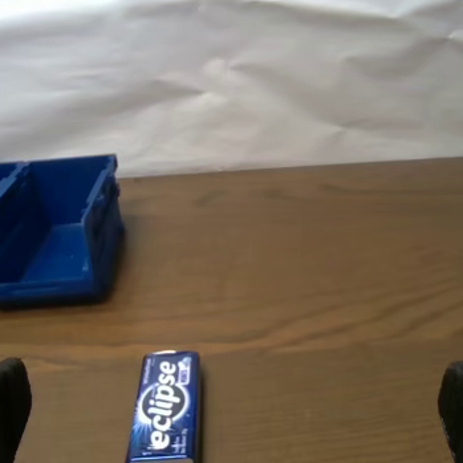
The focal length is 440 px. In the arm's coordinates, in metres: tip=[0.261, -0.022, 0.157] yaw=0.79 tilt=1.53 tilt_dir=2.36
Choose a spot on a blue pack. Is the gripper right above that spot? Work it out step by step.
Blue pack: at (167, 410)
Going straight down, the gripper lands: below the picture
Error right in the picture ≈ -0.050 m
Error up in the picture ≈ 0.094 m
Picture right, in the arm's axes = (cos(yaw), sin(yaw)) = (cos(0.79), sin(0.79)) = (0.704, 0.710)
Picture up, in the arm's axes = (-sin(yaw), cos(yaw)) = (-0.710, 0.704)
Move = error right * picture right + error up * picture up = -0.050 * (0.704, 0.710) + 0.094 * (-0.710, 0.704) = (-0.102, 0.031) m
New position = tip + move = (0.261, -0.022) + (-0.102, 0.031) = (0.159, 0.009) m
Distance to move = sqrt((-0.102)^2 + 0.031^2) = 0.107 m
Lined up (within 0.02 m)? 0.107 >= 0.02, so no
